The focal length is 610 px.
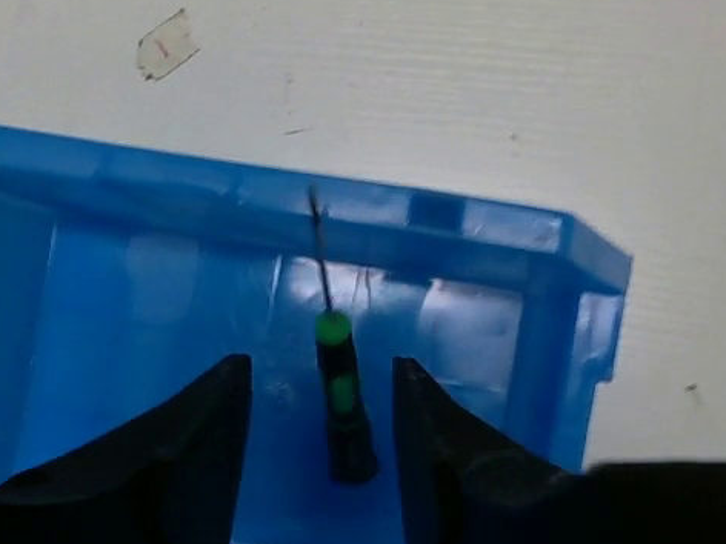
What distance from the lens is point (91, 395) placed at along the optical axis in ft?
0.837

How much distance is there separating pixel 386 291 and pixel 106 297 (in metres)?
0.121

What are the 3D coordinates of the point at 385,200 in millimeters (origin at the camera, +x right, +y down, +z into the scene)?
(5, -17, 145)

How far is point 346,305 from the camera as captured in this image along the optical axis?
25.1cm

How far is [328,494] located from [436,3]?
0.211 meters

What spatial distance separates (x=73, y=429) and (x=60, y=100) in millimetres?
146

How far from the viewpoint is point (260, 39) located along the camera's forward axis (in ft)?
0.861

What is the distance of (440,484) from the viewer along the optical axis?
0.237ft

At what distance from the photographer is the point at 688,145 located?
0.816 feet

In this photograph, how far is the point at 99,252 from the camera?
25.9 centimetres

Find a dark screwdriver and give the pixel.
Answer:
(349,427)

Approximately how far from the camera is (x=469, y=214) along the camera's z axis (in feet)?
0.470

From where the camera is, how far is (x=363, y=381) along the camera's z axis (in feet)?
0.818

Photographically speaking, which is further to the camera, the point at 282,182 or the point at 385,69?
the point at 385,69

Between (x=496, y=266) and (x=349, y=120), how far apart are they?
0.345 feet

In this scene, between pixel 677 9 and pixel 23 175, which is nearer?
pixel 23 175

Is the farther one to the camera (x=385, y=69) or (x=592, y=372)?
(x=385, y=69)

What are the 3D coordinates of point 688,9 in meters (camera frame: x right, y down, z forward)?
(0.131, -0.106, 0.253)
